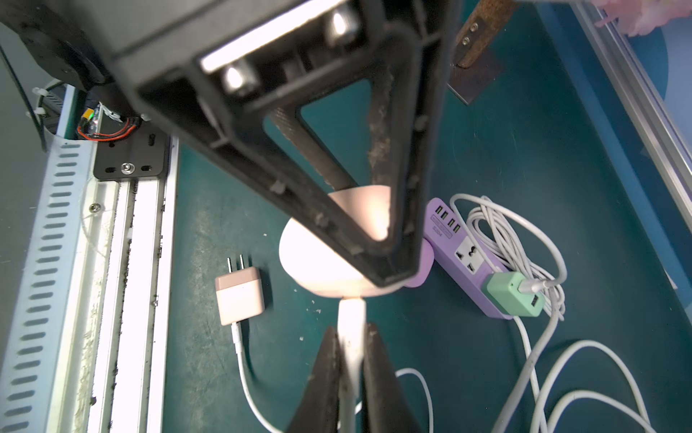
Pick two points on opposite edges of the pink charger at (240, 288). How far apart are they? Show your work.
True size ~ 4.5 cm
Edges: (216, 293), (261, 285)
Size in pixels = sqrt((261 - 216)**2 + (293 - 285)**2) = 46 px
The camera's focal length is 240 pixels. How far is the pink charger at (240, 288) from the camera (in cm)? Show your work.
Distance = focal length * true size / size in pixels = 240 * 4.5 / 46 = 23.5 cm
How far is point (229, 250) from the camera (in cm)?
28.7
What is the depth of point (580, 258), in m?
0.374
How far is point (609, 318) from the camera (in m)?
0.351
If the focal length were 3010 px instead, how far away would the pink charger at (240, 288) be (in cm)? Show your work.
Distance = focal length * true size / size in pixels = 3010 * 4.5 / 46 = 294.5 cm
